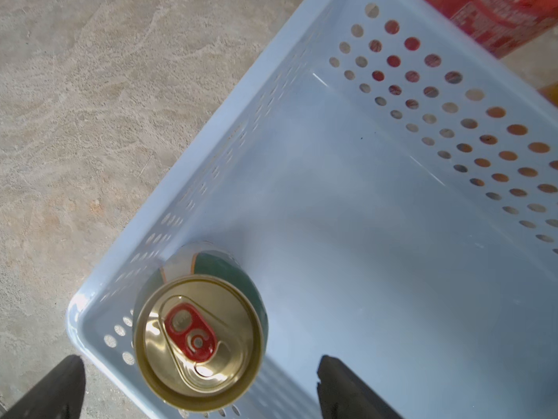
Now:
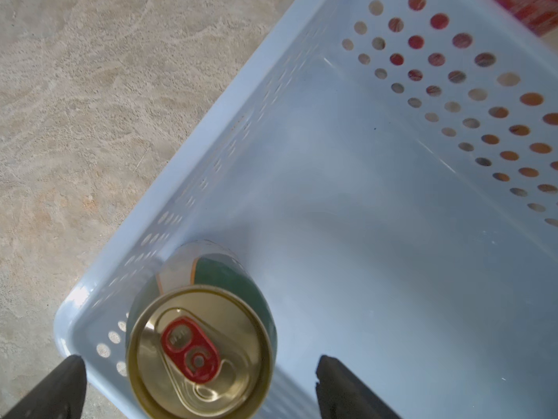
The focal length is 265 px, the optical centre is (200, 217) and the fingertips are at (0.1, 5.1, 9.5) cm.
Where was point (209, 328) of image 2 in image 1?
[207, 313]
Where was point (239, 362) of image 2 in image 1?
[233, 344]
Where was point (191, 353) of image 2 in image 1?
[191, 335]
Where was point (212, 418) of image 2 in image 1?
[209, 394]
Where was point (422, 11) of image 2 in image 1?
[397, 35]
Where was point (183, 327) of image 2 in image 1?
[184, 312]
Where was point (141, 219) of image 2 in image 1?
[146, 219]
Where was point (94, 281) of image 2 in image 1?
[102, 276]
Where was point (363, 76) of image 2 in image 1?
[349, 90]
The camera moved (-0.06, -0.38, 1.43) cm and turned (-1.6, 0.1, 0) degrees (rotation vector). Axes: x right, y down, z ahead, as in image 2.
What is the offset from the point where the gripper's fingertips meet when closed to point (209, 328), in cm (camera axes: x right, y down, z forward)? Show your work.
In image 1: (207, 313)
Lens distortion: small
Corrected for the turn = (207, 313) rotated by (1.6, -0.1, 0) degrees = (206, 305)
Parallax in y = 305 - 328 = -23 px
Pixels from centre = 305 - 217 = 88 px
Depth = (focal length * move down - pixels from centre * move ahead) / parallax = (265 * (-0.38) - 88 * 1.43) / (-23) = (-100.7 - 125.84) / (-23) = -226.54 / (-23) = 9.8 cm
Right of the camera: about 0.3 cm
Down from the camera: about 3.8 cm
From the fingertips = (right, down, depth) - fingertips = (0.3, 3.8, 9.8) - (0.1, 5.1, 9.5) = (0.2, -1.3, 0.3) cm
Between the fingers? maybe
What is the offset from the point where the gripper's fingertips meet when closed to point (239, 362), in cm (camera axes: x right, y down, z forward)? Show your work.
In image 1: (233, 344)
Lens distortion: small
Corrected for the turn = (233, 344) rotated by (1.6, -0.1, 0) degrees = (232, 335)
Parallax in y = 335 - 362 = -27 px
Pixels from centre = 335 - 217 = 118 px
Depth = (focal length * move down - pixels from centre * move ahead) / parallax = (265 * (-0.38) - 118 * 1.43) / (-27) = (-100.7 - 168.74) / (-27) = -269.44 / (-27) = 10.0 cm
Right of the camera: about 1.5 cm
Down from the camera: about 5.1 cm
From the fingertips = (right, down, depth) - fingertips = (1.5, 5.1, 10.0) - (0.1, 5.1, 9.5) = (1.4, 0.0, 0.5) cm
Between the fingers? yes
